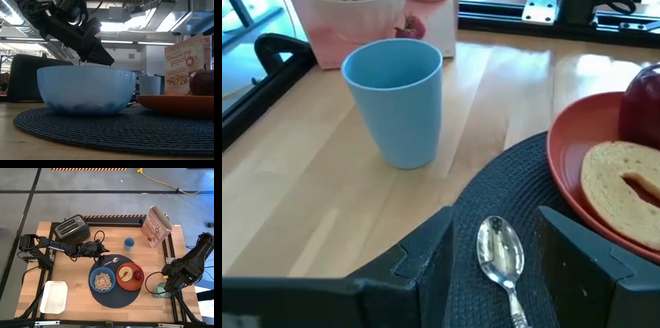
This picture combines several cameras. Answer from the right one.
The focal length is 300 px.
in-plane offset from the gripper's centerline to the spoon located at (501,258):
Right by 1.4 cm, down by 8.0 cm
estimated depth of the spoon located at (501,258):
21.3 cm
